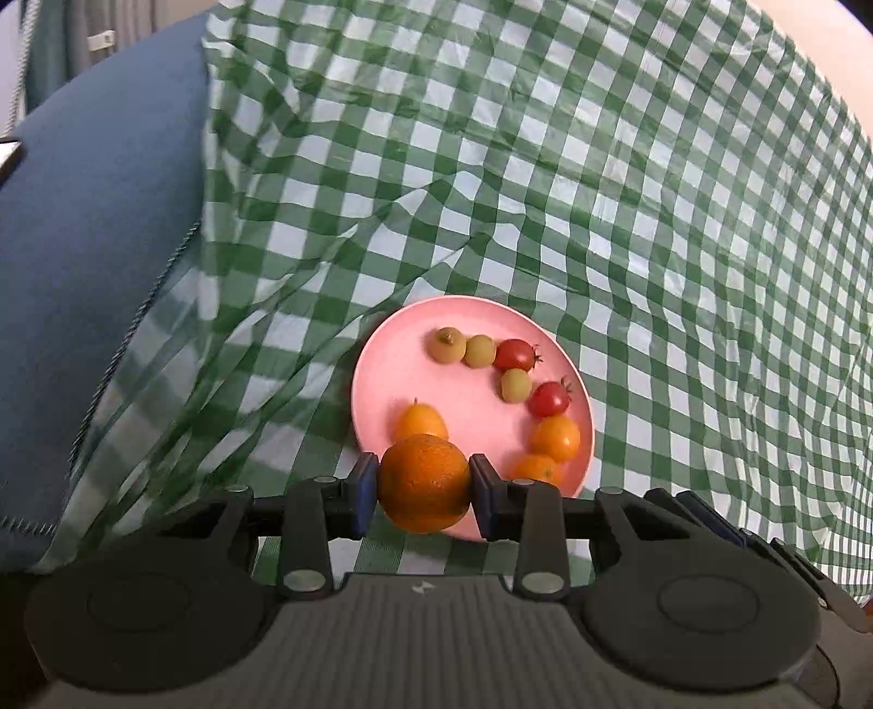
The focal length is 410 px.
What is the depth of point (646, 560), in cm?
5.9
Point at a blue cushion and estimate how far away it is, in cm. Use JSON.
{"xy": [104, 193], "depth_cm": 17.2}
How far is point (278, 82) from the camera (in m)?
0.31
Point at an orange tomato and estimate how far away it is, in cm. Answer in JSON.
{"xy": [556, 437], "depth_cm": 29.0}
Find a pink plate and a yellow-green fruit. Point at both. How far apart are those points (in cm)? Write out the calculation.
Pink plate: pixel (395, 372), depth ~ 30.6 cm
Yellow-green fruit: pixel (480, 355), depth ~ 32.3 cm
Difference in the image plane ~ 6.8 cm
Depth difference = 32.3 - 30.6 = 1.7 cm
Total distance = sqrt(difference in the image plane**2 + depth difference**2) = sqrt(6.8**2 + 1.7**2) = 7.0 cm
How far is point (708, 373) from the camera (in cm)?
42.1
